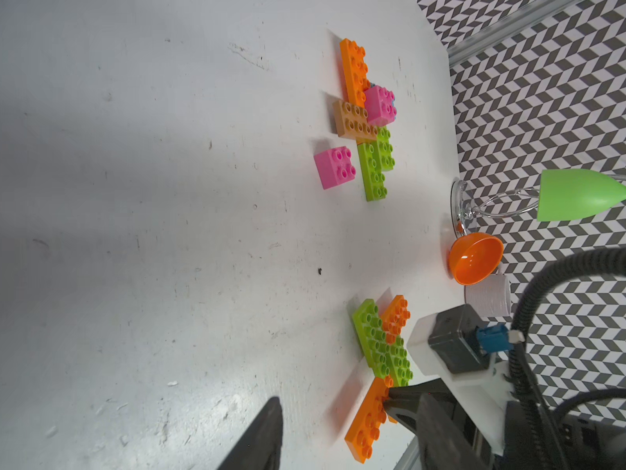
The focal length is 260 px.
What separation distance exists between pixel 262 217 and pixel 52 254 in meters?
0.116

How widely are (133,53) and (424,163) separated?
17.43 inches

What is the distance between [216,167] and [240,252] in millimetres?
58

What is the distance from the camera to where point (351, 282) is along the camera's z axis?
0.936ft

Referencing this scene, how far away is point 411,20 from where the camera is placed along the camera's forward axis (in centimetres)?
49.5

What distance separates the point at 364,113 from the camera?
301 mm

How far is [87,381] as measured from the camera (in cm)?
13.2

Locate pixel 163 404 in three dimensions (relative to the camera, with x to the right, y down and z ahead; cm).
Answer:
(-8.3, 9.0, 15.1)

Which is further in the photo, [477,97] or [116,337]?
[477,97]

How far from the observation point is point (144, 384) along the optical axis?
0.147 meters

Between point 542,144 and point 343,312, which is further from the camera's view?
point 542,144

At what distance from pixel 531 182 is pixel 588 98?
18.6cm

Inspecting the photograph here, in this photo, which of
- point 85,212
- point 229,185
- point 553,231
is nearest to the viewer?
point 85,212

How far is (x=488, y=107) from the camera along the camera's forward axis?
26.46 inches

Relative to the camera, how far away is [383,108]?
29.5 centimetres

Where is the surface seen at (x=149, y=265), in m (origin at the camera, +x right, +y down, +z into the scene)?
(-0.090, 0.017, 0.156)

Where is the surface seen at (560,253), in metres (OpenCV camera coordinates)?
(0.595, 0.040, 0.576)

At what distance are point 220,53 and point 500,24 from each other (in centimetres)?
75.1

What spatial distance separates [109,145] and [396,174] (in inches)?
13.43

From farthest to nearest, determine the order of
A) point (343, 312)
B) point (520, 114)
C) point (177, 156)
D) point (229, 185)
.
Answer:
point (520, 114)
point (343, 312)
point (229, 185)
point (177, 156)

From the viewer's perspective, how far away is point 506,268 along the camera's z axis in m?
0.660

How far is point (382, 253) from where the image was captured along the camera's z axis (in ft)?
1.111

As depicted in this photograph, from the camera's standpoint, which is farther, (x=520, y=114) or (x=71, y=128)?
(x=520, y=114)
